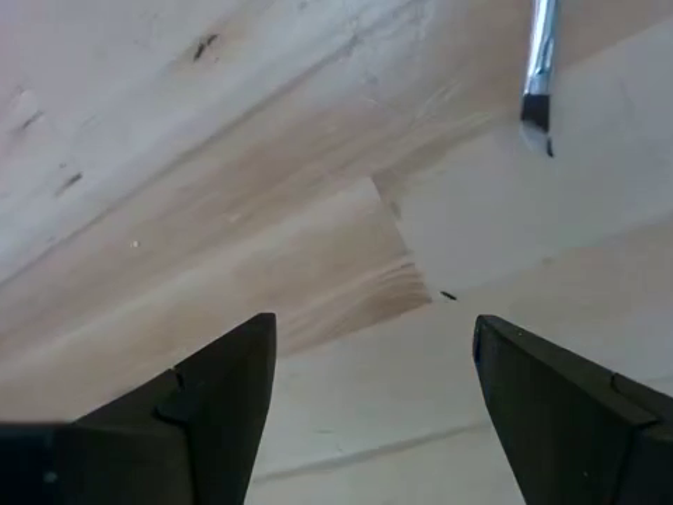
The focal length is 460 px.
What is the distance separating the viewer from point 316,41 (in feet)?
0.428

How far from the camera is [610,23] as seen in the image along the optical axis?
0.108m

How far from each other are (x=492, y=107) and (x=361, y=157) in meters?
0.039

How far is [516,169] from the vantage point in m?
0.124

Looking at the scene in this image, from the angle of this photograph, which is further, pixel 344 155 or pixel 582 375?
pixel 344 155

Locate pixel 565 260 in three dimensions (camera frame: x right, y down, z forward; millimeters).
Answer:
(64, 2, 127)

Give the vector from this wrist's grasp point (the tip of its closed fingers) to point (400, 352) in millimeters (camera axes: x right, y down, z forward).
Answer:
(11, 14, 42)

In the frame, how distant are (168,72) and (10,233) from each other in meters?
0.107

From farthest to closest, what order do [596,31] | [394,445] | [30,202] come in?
1. [30,202]
2. [394,445]
3. [596,31]

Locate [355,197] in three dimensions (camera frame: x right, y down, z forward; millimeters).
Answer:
(6, -17, 140)

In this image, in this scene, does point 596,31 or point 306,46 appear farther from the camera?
point 306,46

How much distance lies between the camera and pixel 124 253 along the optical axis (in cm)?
17.6

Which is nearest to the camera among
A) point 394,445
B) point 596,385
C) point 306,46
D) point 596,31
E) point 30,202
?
point 596,385

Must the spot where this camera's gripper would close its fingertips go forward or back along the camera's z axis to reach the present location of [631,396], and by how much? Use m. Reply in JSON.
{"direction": "back", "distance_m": 0.042}

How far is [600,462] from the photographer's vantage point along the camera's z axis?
0.064 metres

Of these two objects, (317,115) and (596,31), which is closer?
(596,31)

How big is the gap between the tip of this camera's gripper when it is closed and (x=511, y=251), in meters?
0.049

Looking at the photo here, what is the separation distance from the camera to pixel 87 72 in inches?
6.19

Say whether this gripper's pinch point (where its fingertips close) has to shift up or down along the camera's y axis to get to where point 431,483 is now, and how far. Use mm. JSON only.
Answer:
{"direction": "down", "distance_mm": 63}

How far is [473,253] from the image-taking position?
0.134 meters

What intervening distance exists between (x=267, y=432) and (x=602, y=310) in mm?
127

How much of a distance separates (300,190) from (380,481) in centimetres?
11.1

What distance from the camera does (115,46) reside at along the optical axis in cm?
15.1

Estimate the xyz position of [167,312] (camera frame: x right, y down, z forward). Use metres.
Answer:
(-0.066, 0.023, 0.177)

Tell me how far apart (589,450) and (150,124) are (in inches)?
6.00

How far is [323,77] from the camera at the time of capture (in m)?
0.133
